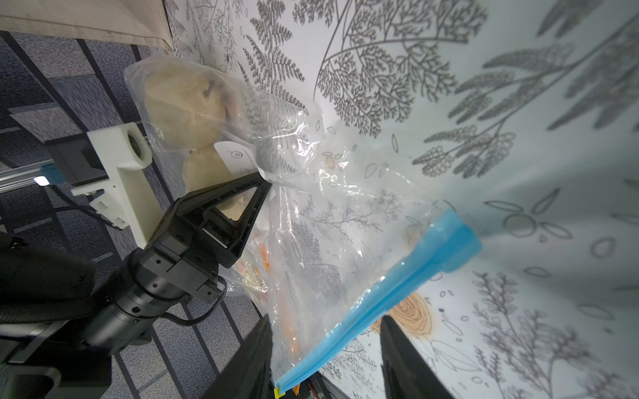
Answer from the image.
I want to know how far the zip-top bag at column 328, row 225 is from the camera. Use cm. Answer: 17.1 centimeters
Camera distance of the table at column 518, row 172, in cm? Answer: 6.8 centimeters
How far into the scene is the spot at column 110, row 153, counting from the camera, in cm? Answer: 16.2 centimeters
